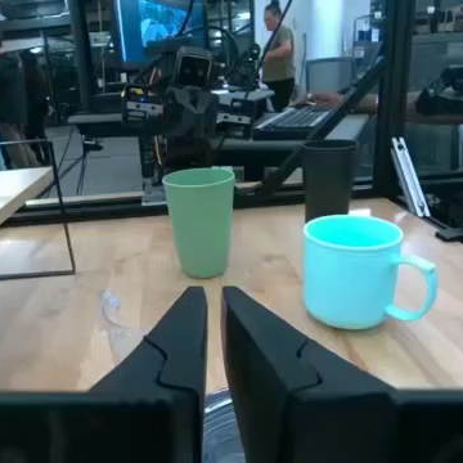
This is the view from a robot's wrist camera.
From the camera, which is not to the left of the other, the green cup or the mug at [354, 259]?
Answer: the mug
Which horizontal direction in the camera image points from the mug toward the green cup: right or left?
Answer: left
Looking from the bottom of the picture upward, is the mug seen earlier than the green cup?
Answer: yes
